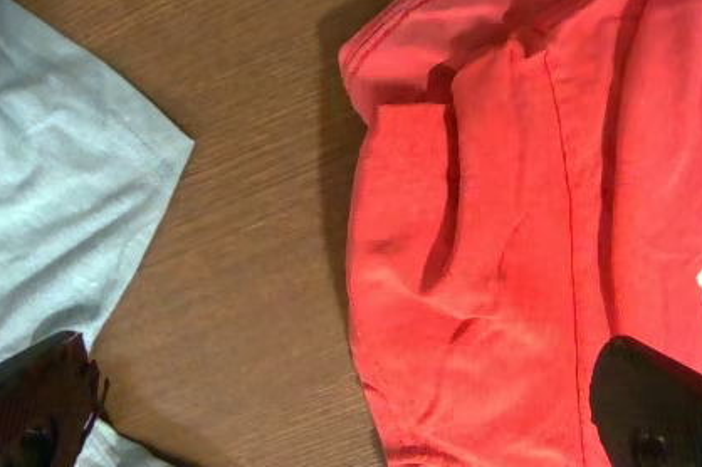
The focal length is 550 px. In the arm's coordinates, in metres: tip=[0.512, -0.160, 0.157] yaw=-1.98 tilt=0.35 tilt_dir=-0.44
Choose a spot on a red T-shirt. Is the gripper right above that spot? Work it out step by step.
Red T-shirt: at (612, 74)
Where the gripper would land: (338, 211)
Offset right in the image ≈ 0.120 m
Offset up in the image ≈ 0.064 m
Image right, in the arm's axes = (cos(yaw), sin(yaw)) = (cos(-1.98), sin(-1.98)) = (-0.398, -0.917)
Image up, in the arm's axes = (-sin(yaw), cos(yaw)) = (0.917, -0.398)
Move = offset right · image right + offset up · image up = 0.120 · (-0.398, -0.917) + 0.064 · (0.917, -0.398) = (0.011, -0.136) m
Goal = tip + move = (0.512, -0.160) + (0.011, -0.136) = (0.523, -0.296) m
Distance to move = √(0.011² + (-0.136)²) = 0.136 m
Lined up (within 0.02 m)? 0.136 ≥ 0.02, so no
